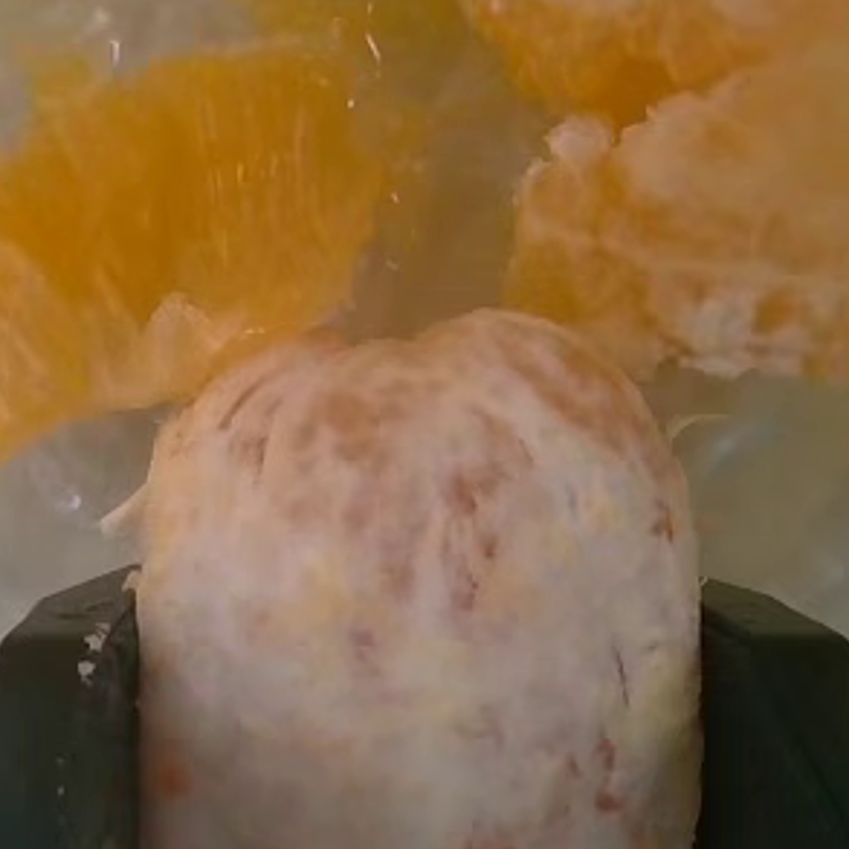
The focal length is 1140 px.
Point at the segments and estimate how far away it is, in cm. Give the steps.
Position in the image: (123, 247)
Endpoints: (49, 104), (153, 405)
Apparent size = sqrt((153 - 49)^2 + (405 - 104)^2) = 318 px
Real size ≈ 2.3 cm
Depth = focal length * real size / apparent size = 1140 * 2.3 / 318 = 8.2 cm
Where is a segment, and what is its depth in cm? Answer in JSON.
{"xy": [421, 696], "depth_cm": 6.8}
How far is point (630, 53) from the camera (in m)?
0.071
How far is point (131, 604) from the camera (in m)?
0.084
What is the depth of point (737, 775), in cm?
7.4
